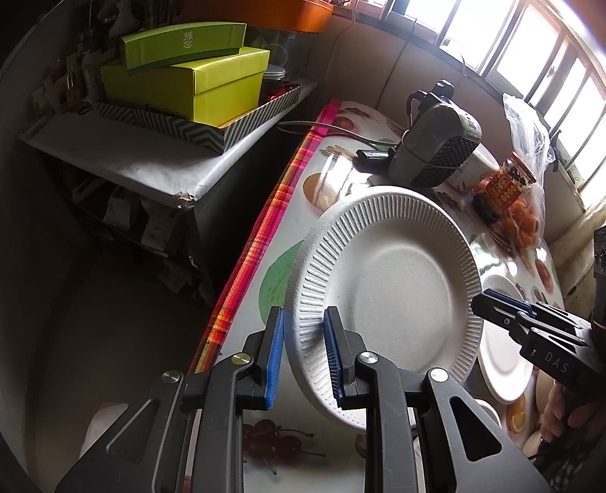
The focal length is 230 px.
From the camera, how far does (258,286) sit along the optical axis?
0.174 metres

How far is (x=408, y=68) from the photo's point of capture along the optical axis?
37.3cm

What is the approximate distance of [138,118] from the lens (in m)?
0.233

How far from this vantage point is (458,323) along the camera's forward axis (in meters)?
0.153

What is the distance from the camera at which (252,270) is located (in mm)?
182

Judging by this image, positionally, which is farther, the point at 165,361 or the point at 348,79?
the point at 165,361

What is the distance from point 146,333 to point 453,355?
782mm

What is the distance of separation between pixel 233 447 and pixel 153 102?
346 mm

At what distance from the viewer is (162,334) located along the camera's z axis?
610mm

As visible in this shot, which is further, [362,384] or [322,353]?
[322,353]

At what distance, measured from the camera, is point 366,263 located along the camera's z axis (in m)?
0.149

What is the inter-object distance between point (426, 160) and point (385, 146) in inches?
4.89

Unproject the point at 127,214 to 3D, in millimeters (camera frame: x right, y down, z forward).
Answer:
(-396, -92, 416)

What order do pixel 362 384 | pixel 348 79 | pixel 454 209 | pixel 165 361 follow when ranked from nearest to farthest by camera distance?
1. pixel 362 384
2. pixel 454 209
3. pixel 348 79
4. pixel 165 361

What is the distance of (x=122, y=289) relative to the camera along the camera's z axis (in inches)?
24.88

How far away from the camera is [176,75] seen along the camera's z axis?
0.560 feet

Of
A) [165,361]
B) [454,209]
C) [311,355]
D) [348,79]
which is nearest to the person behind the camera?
[311,355]

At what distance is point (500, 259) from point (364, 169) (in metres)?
0.276

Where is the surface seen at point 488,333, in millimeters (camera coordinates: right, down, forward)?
(225, 95, 202)

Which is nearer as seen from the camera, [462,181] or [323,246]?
[323,246]

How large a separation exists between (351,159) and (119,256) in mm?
856

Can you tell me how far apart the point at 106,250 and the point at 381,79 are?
41.54 inches

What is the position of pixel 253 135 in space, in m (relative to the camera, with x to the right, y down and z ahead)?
(-0.066, -0.164, 0.288)
